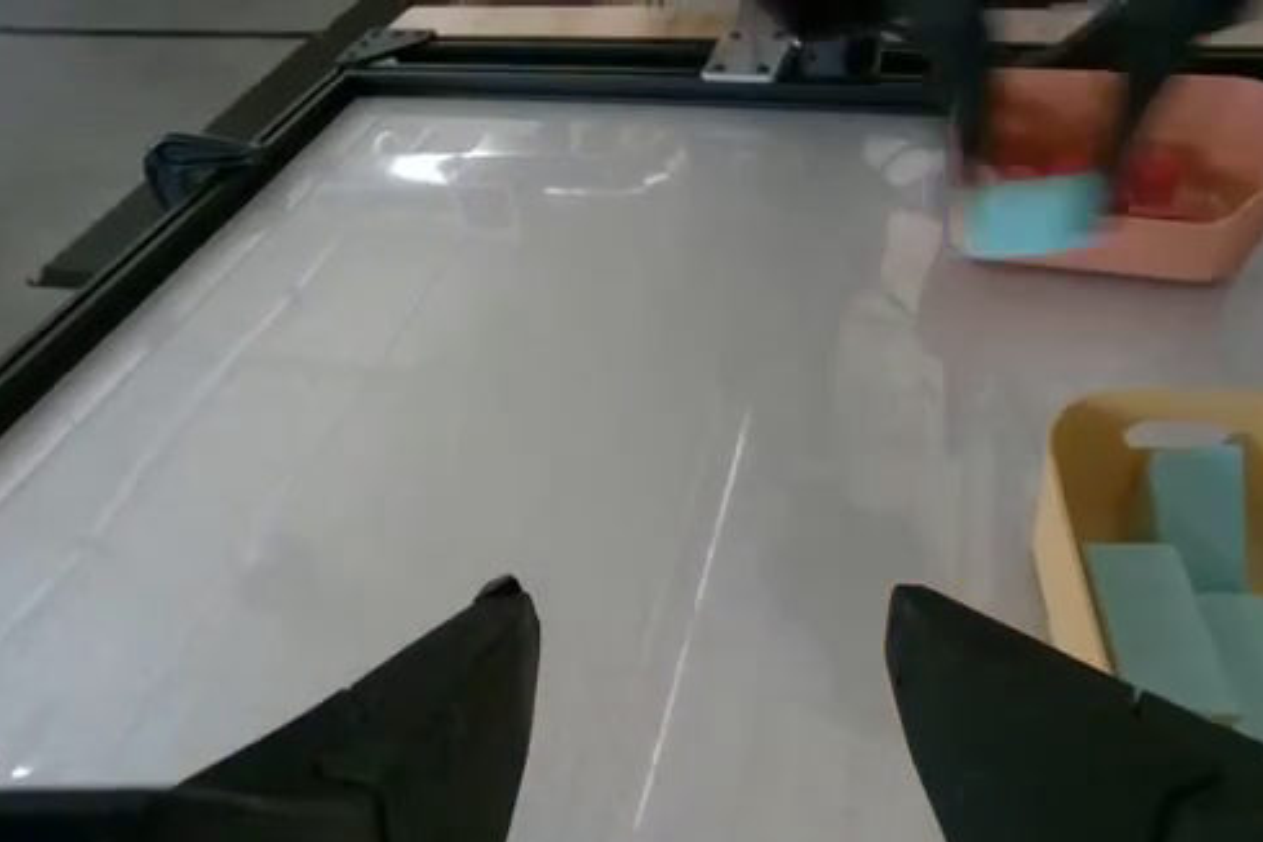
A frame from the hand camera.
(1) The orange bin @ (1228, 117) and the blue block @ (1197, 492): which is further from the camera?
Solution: orange bin
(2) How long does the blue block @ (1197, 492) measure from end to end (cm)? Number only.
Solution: 4.7
